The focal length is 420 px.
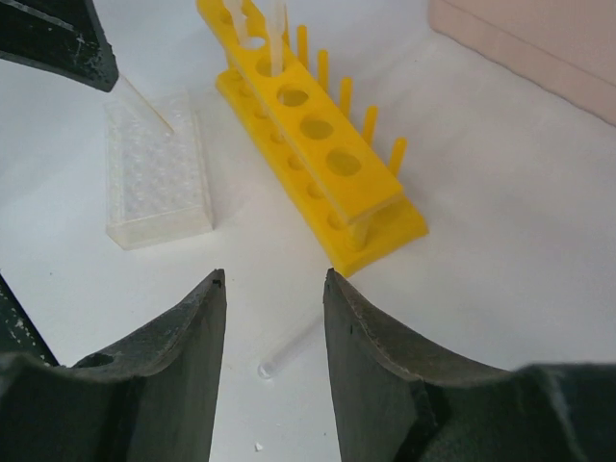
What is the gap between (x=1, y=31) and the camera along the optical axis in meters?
0.165

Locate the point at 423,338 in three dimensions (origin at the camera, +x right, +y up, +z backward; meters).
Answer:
(0.025, -0.023, -0.091)

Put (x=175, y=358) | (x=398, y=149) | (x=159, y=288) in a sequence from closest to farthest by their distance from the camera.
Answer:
(x=175, y=358), (x=398, y=149), (x=159, y=288)

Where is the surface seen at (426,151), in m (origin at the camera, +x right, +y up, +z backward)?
(0.101, 0.068, -0.363)

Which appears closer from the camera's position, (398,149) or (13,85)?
(398,149)

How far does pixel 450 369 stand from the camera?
2.72 inches

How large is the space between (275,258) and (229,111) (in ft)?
0.525

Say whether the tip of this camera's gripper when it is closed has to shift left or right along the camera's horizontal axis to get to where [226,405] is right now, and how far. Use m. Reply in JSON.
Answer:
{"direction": "left", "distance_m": 0.043}

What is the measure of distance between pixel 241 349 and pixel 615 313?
26.1 centimetres

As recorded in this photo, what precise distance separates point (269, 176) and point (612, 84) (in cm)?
27.8

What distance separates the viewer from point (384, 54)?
1.365 feet

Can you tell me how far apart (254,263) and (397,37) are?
27.9cm

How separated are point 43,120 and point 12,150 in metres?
0.042

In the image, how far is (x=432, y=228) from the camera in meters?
0.331

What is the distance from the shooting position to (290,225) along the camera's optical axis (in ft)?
1.102

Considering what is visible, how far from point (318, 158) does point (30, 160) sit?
0.296 m

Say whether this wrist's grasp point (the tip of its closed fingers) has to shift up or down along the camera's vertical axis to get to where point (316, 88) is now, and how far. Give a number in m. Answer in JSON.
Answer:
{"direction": "up", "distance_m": 0.113}

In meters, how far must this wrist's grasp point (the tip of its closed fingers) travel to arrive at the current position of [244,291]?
0.170

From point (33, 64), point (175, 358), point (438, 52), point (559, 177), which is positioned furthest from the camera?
point (438, 52)

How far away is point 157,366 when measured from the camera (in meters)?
0.067

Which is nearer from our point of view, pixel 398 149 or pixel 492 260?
pixel 398 149

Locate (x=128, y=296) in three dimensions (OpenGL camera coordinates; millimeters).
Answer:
(-140, -51, -313)

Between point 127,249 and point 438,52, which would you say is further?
point 438,52

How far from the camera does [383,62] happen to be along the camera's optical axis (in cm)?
41.2

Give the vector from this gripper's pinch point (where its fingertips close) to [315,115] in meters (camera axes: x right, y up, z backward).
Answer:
(0.016, 0.092, -0.122)

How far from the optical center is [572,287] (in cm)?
30.7

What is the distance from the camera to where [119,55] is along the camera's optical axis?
432 mm
